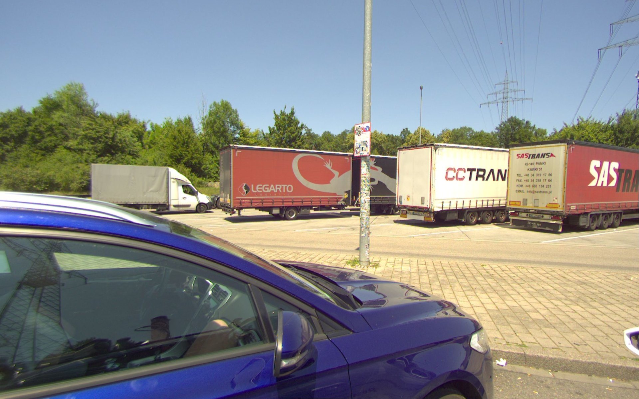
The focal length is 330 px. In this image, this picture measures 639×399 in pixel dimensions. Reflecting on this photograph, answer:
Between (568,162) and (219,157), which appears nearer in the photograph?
(568,162)

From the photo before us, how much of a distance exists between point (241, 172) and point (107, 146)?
2708 cm

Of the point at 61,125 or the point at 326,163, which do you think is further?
the point at 61,125

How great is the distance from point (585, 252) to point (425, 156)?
7.90 metres

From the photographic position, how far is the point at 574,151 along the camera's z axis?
14.6m

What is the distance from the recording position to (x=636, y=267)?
7.27m

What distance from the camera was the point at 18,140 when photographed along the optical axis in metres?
38.2

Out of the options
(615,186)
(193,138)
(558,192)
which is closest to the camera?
(558,192)

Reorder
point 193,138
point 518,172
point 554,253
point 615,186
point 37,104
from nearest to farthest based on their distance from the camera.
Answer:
1. point 554,253
2. point 518,172
3. point 615,186
4. point 193,138
5. point 37,104

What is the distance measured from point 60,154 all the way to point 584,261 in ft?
145

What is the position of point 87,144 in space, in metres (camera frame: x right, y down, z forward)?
(-25.85, -6.13, 36.05)

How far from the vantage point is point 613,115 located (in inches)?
1424

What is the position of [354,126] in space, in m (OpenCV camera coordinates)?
(0.66, -1.47, 6.63)

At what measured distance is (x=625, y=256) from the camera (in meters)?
8.67

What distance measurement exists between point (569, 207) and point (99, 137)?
41.4 metres

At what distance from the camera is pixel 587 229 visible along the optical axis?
1532cm

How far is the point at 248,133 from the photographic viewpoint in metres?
43.5

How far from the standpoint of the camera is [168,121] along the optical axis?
44928 mm

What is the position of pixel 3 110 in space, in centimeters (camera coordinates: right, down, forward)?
(-3851, -1067, 3963)

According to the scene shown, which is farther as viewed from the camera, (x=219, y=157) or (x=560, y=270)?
(x=219, y=157)

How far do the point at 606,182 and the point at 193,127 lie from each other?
144 ft

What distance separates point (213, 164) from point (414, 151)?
1194 inches

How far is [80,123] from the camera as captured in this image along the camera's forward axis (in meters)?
35.6
